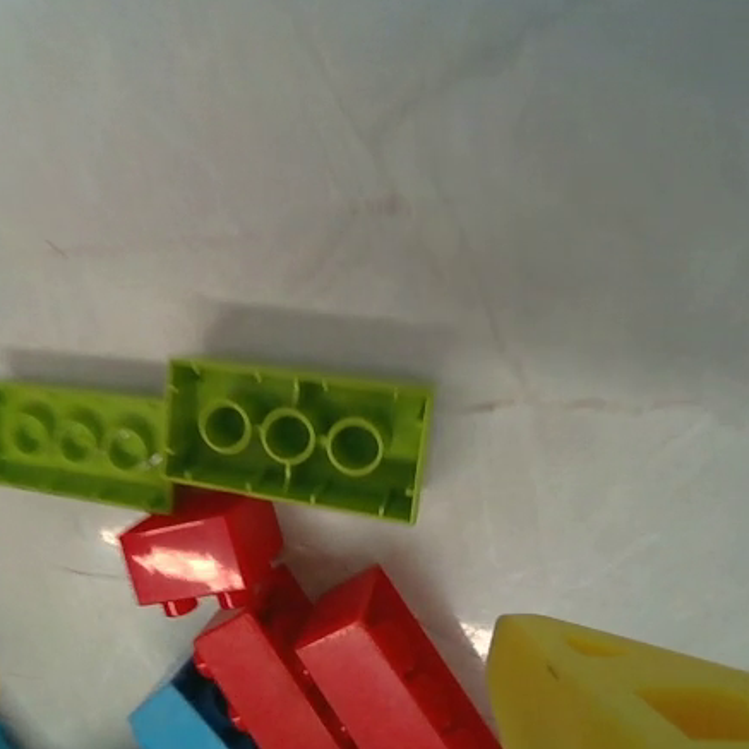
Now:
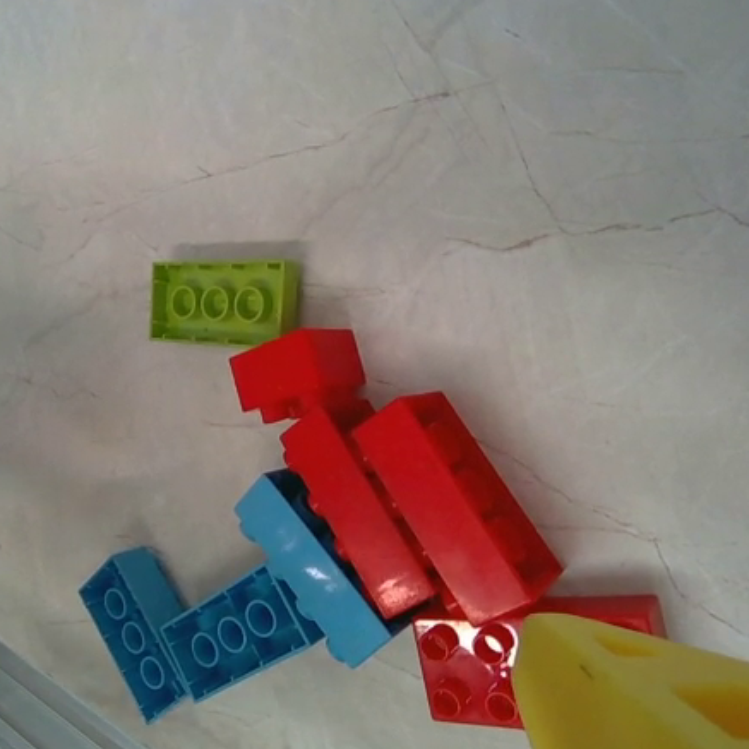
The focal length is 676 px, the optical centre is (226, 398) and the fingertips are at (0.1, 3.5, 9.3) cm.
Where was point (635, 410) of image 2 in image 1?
[601, 605]
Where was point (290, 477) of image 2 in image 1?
[198, 677]
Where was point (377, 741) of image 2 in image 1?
out of view
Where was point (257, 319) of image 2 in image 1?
[139, 467]
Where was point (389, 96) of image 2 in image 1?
[317, 196]
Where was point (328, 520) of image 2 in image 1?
[255, 738]
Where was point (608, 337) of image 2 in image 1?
[576, 525]
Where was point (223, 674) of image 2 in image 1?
out of view
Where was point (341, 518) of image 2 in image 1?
[277, 744]
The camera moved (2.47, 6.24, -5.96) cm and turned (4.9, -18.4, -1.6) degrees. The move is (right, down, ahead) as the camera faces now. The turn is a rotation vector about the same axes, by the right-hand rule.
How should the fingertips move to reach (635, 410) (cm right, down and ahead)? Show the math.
Match in image 1: (601, 605)
Lens distortion: small
Without the rotation = (601, 605) rotated by (-4.9, 18.4, 1.6) degrees = (977, 762)
Parallax in y = 762 - 410 = 352 px
Pixels from centre = 762 - 398 = 364 px
Depth = (focal length * move down - pixels from centre * move ahead) / parallax = (676 * 6.24 - 364 * (-5.96)) / 352 = (4218.24 - (-2169.44)) / 352 = 6387.68 / 352 = 18.1 cm
Right of the camera = (x - centre x) * depth / focal length = (635 - 226) * 18.1 / 676 = 11.0 cm
Down from the camera = (y - centre y) * depth / focal length = (410 - 398) * 18.1 / 676 = 0.3 cm
Offset = (right, down, depth) - fingertips = (11.0, 0.3, 18.1) - (0.1, 3.5, 9.3) = (10.9, -3.2, 8.8) cm
Between the fingers? no
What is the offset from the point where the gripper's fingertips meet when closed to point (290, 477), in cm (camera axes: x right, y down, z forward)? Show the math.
Match in image 1: (198, 677)
Lens distortion: small
Without the rotation = (198, 677) rotated by (-4.9, 18.4, 1.6) degrees = (414, 762)
Parallax in y = 762 - 477 = 285 px
Pixels from centre = 762 - 398 = 364 px
Depth = (focal length * move down - pixels from centre * move ahead) / parallax = (676 * 6.24 - 364 * (-5.96)) / 285 = (4218.24 - (-2169.44)) / 285 = 6387.68 / 285 = 22.4 cm
Right of the camera = (x - centre x) * depth / focal length = (290 - 226) * 22.4 / 676 = 2.1 cm
Down from the camera = (y - centre y) * depth / focal length = (477 - 398) * 22.4 / 676 = 2.6 cm
Offset = (right, down, depth) - fingertips = (2.1, 2.6, 22.4) - (0.1, 3.5, 9.3) = (2.0, -0.9, 13.1) cm
Between the fingers? no
